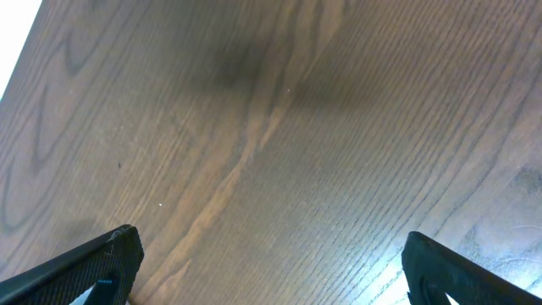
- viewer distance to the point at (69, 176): 13.9 inches
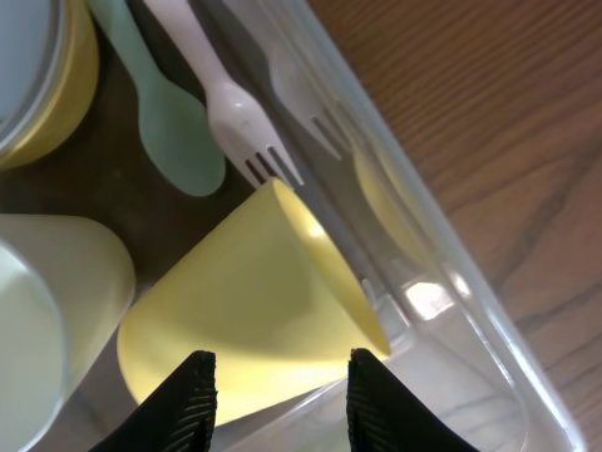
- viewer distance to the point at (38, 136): 5.7 inches
